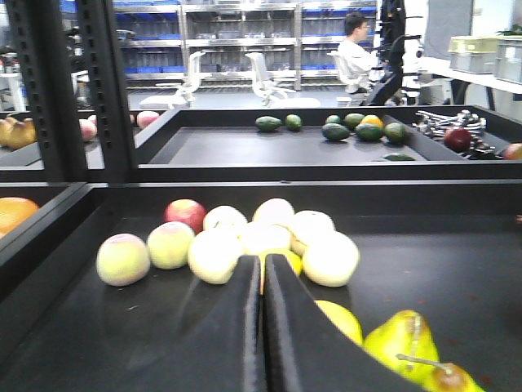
Operator question: is the pear at (404, 334) to the gripper's left in this view? Write 1 for yes and 0 for no.

0

Ignoring left-right and up-down, how far ahead of the fingers along the gripper's axis is the pear at (404, 334)?

22.0 cm.

